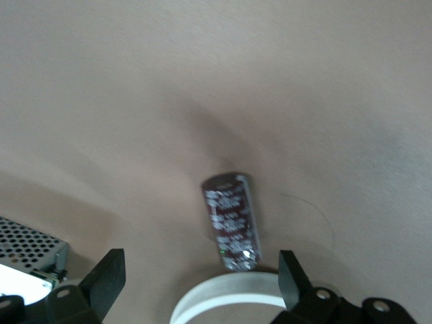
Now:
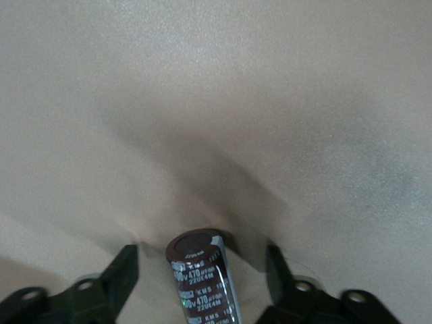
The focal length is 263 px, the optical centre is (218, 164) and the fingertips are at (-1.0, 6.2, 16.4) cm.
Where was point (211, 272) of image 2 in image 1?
[237, 201]
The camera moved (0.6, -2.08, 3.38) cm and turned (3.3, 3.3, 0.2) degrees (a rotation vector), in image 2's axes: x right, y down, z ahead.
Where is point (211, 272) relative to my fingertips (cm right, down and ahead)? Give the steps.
Match in image 1: (237, 201)
Lens distortion: small
Without the rotation = (237, 201) rotated by (-3.3, -3.3, -0.2) degrees = (222, 216)
Disparity in y = 216 - 272 = -56 px
Pixels from centre = 216 - 164 = 52 px
Depth = (focal length * move down - pixels from centre * move ahead) / disparity = (263 * (-2.08) - 52 * 3.38) / (-56) = (-547.04 - 175.76) / (-56) = -722.8 / (-56) = 12.9 cm
Right of the camera = (x - centre x) * depth / focal length = (211 - 218) * 12.9 / 263 = -0.3 cm
Down from the camera = (y - centre y) * depth / focal length = (272 - 164) * 12.9 / 263 = 5.3 cm
Offset = (right, down, depth) - fingertips = (-0.3, 5.3, 12.9) - (-1.0, 6.2, 16.4) = (0.7, -0.9, -3.5) cm
Between the fingers? maybe
